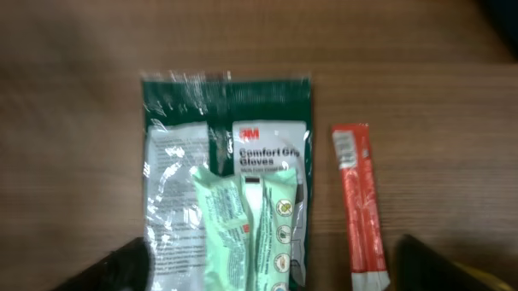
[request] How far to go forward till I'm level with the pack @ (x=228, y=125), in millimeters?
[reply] Close to 141 mm.
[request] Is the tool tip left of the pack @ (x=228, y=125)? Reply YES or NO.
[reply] NO
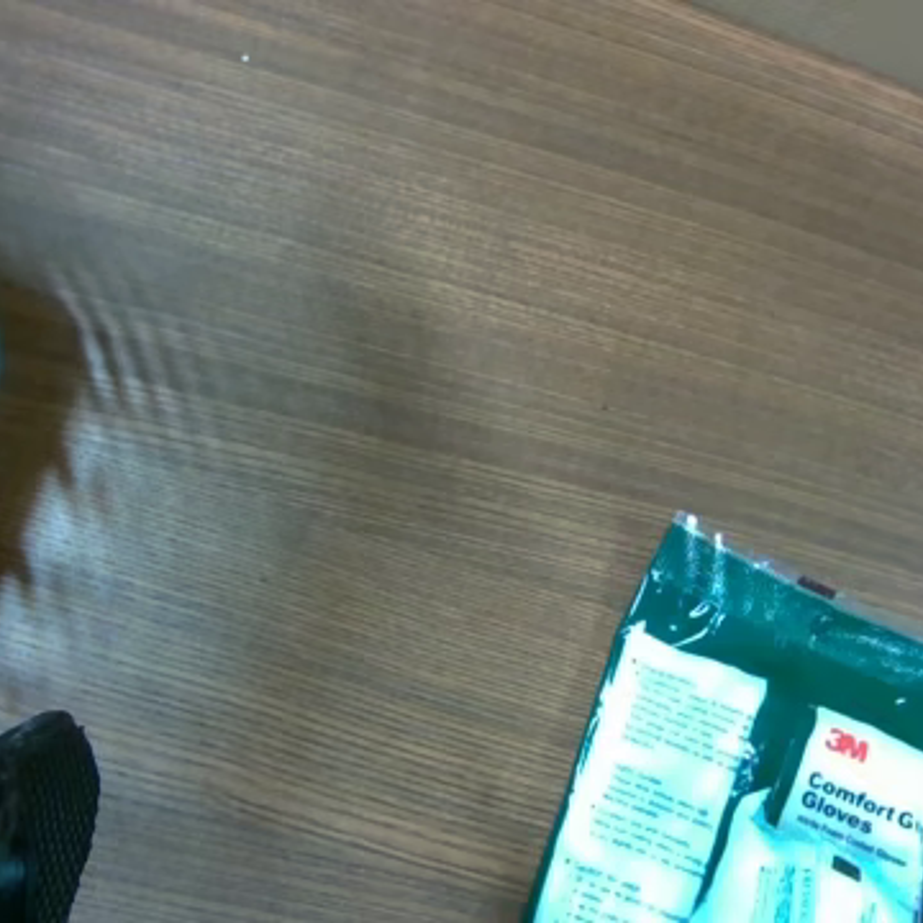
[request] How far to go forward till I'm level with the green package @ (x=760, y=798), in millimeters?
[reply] Close to 132 mm.
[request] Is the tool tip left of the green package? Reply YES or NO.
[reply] YES
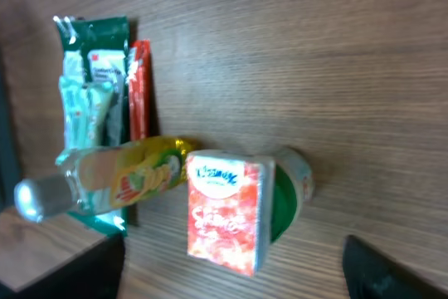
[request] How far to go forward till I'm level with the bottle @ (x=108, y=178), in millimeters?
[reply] Close to 116 mm.
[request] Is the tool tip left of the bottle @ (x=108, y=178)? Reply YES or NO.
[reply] NO
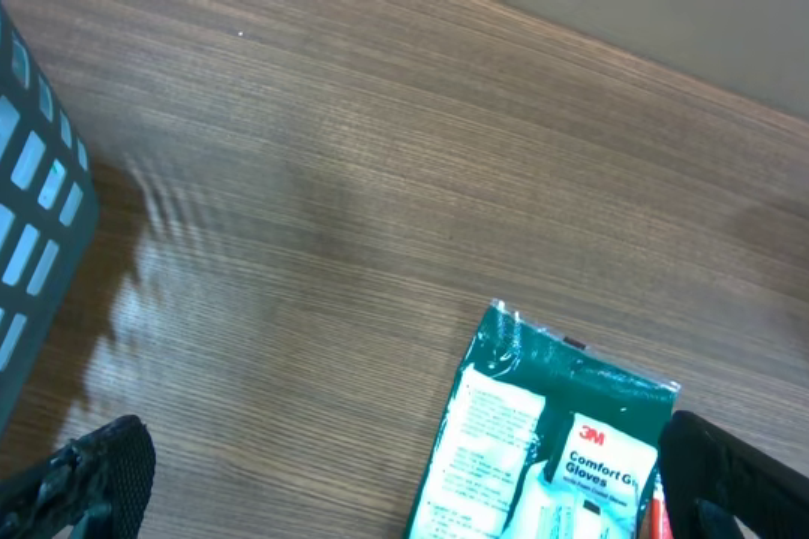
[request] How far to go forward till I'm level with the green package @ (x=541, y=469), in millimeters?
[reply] Close to 131 mm.
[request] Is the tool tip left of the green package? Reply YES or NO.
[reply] YES
